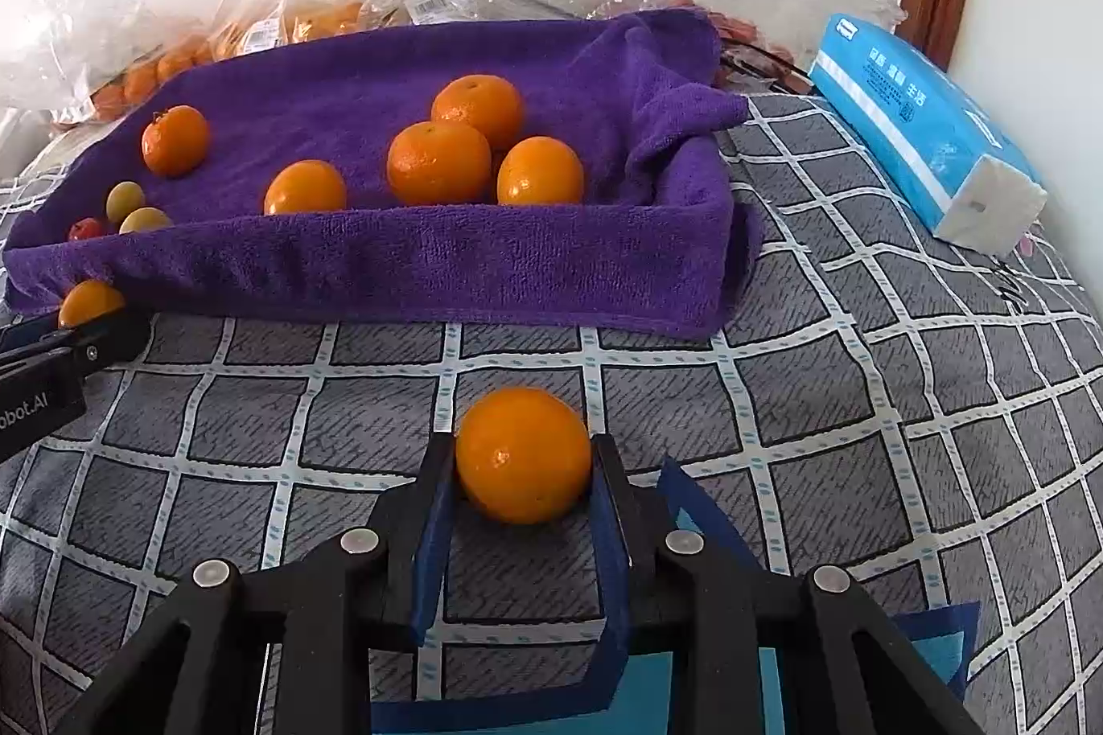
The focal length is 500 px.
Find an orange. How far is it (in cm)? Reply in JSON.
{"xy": [523, 455], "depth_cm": 10.0}
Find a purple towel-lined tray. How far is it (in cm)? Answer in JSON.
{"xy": [657, 252], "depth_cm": 13.7}
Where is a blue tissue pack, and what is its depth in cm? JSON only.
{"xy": [921, 132], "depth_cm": 17.0}
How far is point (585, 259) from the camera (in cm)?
13.9
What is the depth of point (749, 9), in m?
0.31
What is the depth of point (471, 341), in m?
0.15
